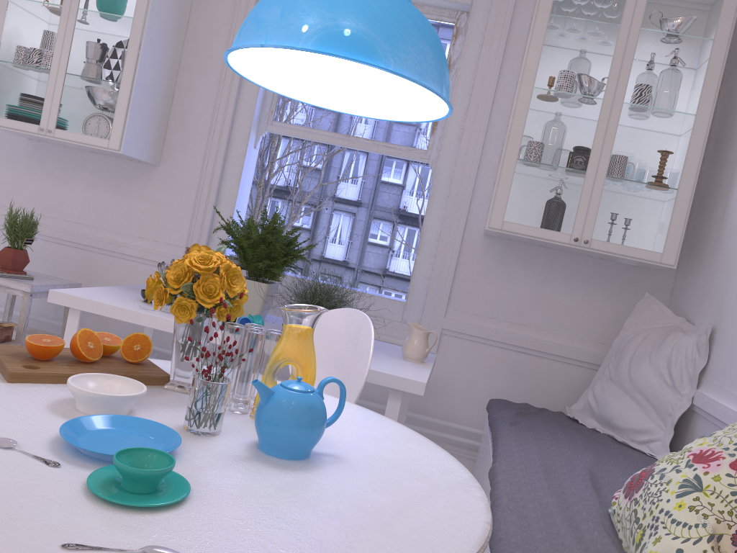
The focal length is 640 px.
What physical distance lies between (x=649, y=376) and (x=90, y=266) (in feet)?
9.57

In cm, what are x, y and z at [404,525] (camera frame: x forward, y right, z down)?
(102, 6, 40)

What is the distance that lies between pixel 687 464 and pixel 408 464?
0.62 m

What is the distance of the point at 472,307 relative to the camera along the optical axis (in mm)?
3250

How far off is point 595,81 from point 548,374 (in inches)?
55.5

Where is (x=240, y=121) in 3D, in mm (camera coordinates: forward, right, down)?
(3467, -694, -843)

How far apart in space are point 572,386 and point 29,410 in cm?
261

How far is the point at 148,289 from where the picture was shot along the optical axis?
1.46 metres

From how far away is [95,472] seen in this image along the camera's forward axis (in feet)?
3.09

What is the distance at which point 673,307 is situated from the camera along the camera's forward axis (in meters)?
3.04

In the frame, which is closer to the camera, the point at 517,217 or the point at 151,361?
the point at 151,361

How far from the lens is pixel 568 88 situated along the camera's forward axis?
2782 millimetres

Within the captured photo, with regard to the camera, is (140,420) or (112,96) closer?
(140,420)

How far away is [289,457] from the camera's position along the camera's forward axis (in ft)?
3.92

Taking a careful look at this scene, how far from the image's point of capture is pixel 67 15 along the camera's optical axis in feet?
10.3

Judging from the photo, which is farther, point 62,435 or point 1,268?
point 1,268

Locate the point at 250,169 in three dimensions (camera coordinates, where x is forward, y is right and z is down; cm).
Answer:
(358, -66, -60)

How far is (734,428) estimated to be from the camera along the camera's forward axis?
4.72 feet

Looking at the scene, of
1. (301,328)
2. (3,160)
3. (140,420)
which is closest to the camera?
(140,420)

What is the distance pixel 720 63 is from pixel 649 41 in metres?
0.30

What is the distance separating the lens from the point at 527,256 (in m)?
3.21

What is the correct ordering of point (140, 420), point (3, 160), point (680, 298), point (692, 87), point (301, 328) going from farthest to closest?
point (3, 160)
point (680, 298)
point (692, 87)
point (301, 328)
point (140, 420)

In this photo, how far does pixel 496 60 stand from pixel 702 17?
3.01 ft
